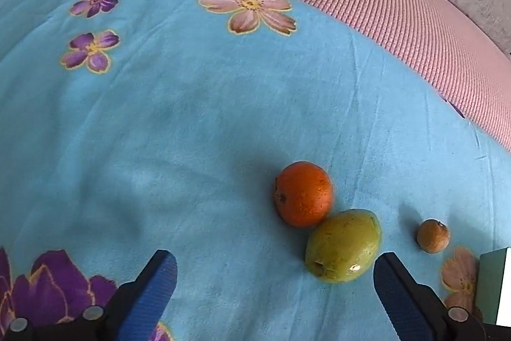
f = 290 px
> Pushing it away from the image centre, which direction does the green pear go: right or left?
Right
> Is the green pear the wrong answer to 'which is more to the right in this image, the green pear or the small brown fruit at pixel 433,236?'
Yes
> Sweeping the small brown fruit at pixel 433,236 away from the orange at pixel 303,189 means moving it which way in the image, left or right?
Right
